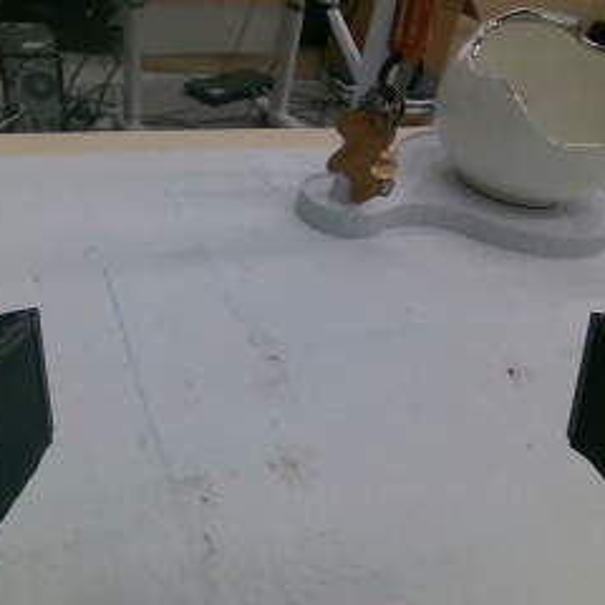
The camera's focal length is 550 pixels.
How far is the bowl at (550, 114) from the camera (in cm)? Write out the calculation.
Real span ≈ 13.5 cm
Edges: (468, 184), (604, 48)
Apparent span = √((604 - 468)² + (184 - 48)²) = 192 px
Distance from the camera = focal length × real span / apparent span = 550 × 13.5 / 192 = 38.7 cm
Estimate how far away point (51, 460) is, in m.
0.192
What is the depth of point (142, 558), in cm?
17.0
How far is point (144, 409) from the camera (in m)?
0.215
